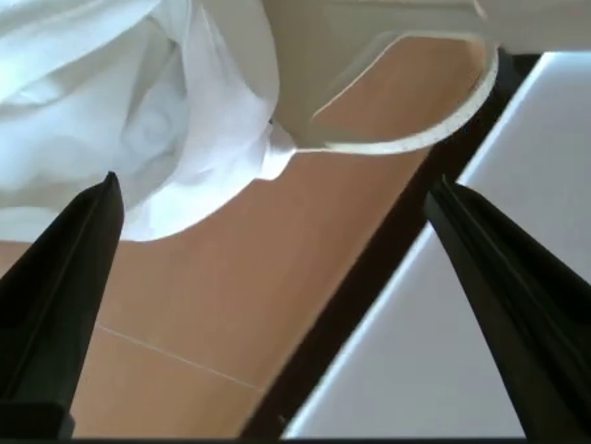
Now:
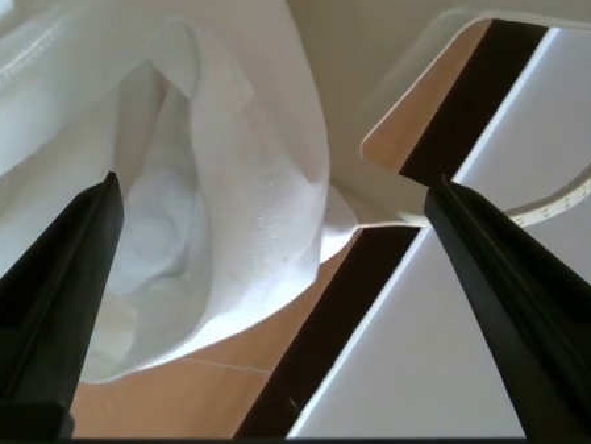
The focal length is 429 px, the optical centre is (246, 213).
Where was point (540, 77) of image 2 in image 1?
[521, 124]
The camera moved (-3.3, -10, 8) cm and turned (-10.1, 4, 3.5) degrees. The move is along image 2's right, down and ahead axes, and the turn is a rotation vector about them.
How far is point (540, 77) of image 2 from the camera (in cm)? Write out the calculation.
In image 1: (521, 124)
Lens distortion: small
With the camera's turn undone = (521, 124) rotated by (10.1, -4, -3.5) degrees = (486, 30)
Shift in x = 486 - 540 = -54 px
Pixels from centre = 486 - 246 = 240 px
Depth = (focal length * move right - pixels from centre * move ahead) / shift = (429 * (-3.3) - 240 * 8) / (-54) = (-1415.7 - 1920) / (-54) = -3335.7 / (-54) = 61.8 cm
